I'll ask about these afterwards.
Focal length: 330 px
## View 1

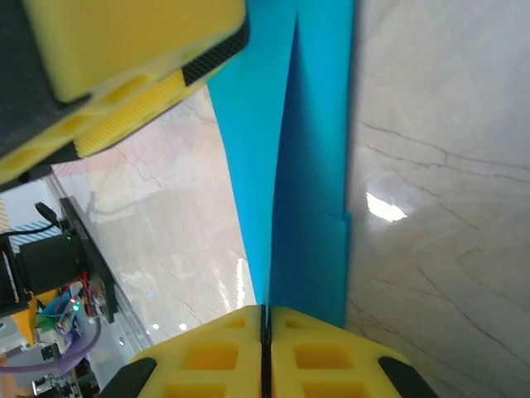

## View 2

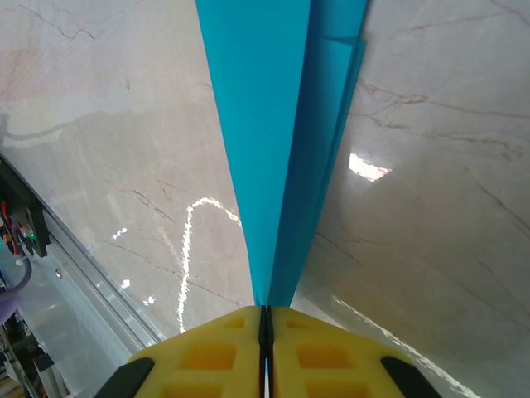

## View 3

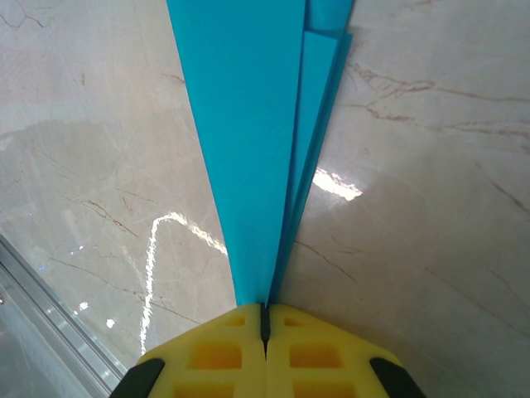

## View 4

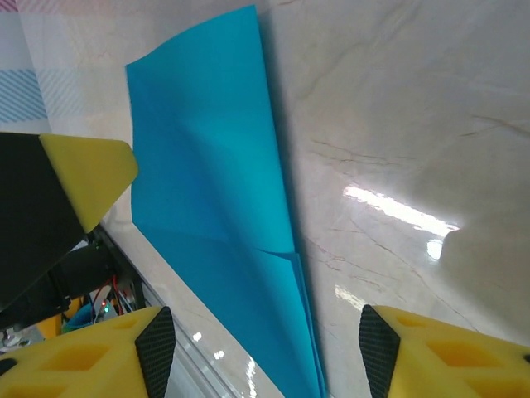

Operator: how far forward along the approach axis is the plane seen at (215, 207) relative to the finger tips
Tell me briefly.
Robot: 3.3 in forward.
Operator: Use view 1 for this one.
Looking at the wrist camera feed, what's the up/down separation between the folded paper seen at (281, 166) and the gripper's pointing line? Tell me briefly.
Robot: That's 1.7 in up, gripper frame.
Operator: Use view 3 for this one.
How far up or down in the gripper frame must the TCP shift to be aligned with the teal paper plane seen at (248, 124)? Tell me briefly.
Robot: Just 2.2 in up.
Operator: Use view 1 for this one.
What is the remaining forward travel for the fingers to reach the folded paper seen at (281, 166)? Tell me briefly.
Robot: 0.6 in forward.
